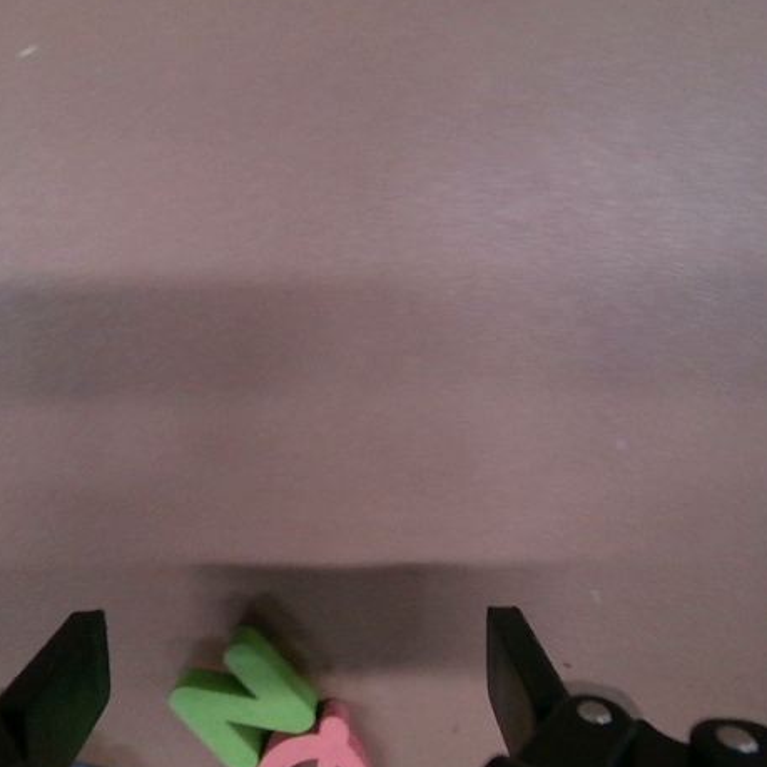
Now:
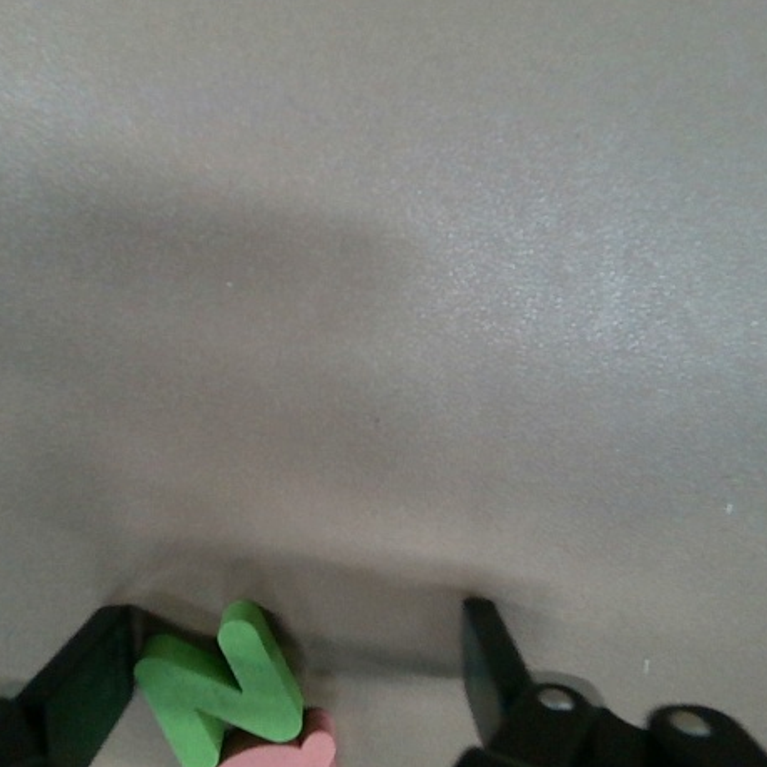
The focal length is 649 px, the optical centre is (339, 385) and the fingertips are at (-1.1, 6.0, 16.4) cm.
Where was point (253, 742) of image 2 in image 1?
[280, 738]
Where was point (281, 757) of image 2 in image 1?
[306, 745]
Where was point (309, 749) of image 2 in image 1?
[326, 734]
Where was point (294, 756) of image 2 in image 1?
[315, 741]
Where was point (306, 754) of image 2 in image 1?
[324, 738]
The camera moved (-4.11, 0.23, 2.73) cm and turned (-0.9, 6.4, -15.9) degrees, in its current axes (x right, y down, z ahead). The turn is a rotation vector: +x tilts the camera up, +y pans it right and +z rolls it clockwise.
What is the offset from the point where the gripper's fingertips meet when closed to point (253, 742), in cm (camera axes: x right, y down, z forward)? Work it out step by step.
In image 1: (280, 738)
Lens distortion: small
With the camera's turn undone = (280, 738) rotated by (0.9, -6.4, 15.9) degrees = (112, 693)
Parallax in x = 112 - 253 = -141 px
Pixels from centre = 112 - 339 = -227 px
Depth = (focal length × move right - pixels from centre × move ahead) / parallax = (649 × (-4.11) - (-227) × 2.73) / (-141) = (-2667.39 - (-619.71)) / (-141) = -2047.68 / (-141) = 14.5 cm
Right of the camera = (x - centre x) × depth / focal length = (253 - 339) × 14.5 / 649 = -1.9 cm
Down from the camera = (y - centre y) × depth / focal length = (742 - 385) × 14.5 / 649 = 8.0 cm
From the fingertips = (right, down, depth) - fingertips = (-1.9, 8.0, 14.5) - (-1.1, 6.0, 16.4) = (-0.8, 2.0, -1.9) cm
Between the fingers? no
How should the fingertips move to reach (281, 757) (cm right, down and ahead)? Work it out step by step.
In image 1: (306, 745)
Lens distortion: small
With the camera's turn undone = (306, 745) rotated by (0.9, -6.4, 15.9) degrees = (136, 706)
Parallax in x = 136 - 281 = -145 px
Pixels from centre = 136 - 339 = -203 px
Depth = (focal length × move right - pixels from centre × move ahead) / parallax = (649 × (-4.11) - (-203) × 2.73) / (-145) = (-2667.39 - (-554.19)) / (-145) = -2113.2 / (-145) = 14.6 cm
Right of the camera = (x - centre x) × depth / focal length = (281 - 339) × 14.6 / 649 = -1.3 cm
Down from the camera = (y - centre y) × depth / focal length = (757 - 385) × 14.6 / 649 = 8.4 cm
From the fingertips = (right, down, depth) - fingertips = (-1.3, 8.4, 14.6) - (-1.1, 6.0, 16.4) = (-0.2, 2.4, -1.8) cm
Between the fingers? no
